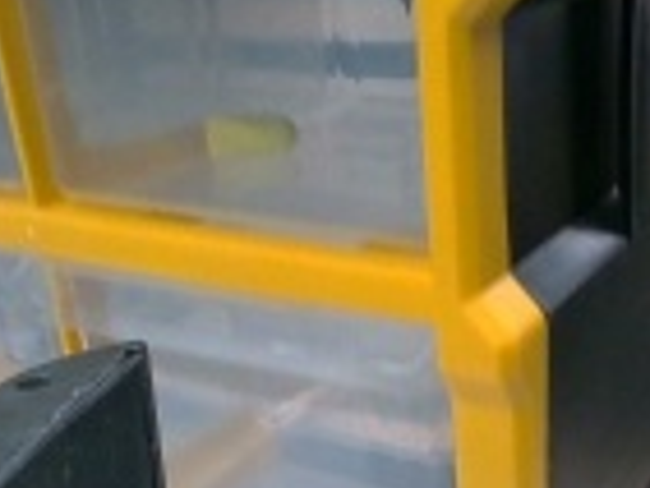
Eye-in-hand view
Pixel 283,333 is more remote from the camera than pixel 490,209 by 1.7 in.
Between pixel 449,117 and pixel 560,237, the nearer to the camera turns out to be pixel 449,117.
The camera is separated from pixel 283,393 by 9.5 in.
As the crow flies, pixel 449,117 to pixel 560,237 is 2.0 in.
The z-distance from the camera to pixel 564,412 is 8.4 in.
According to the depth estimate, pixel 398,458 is 9.0 in from the camera.
